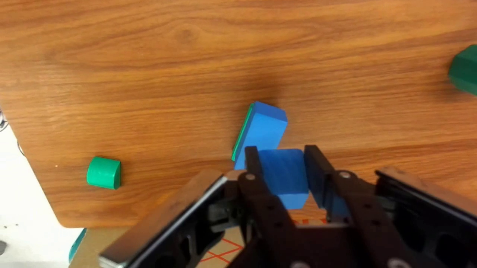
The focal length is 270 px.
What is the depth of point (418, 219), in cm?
11.1
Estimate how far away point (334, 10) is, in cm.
22.0
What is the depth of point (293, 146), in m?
0.277
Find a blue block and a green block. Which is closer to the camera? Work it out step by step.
Blue block: pixel (282, 162), depth ≈ 17.1 cm
Green block: pixel (103, 175), depth ≈ 29.5 cm
Compare the depths: 17.1 < 29.5
Closer: blue block
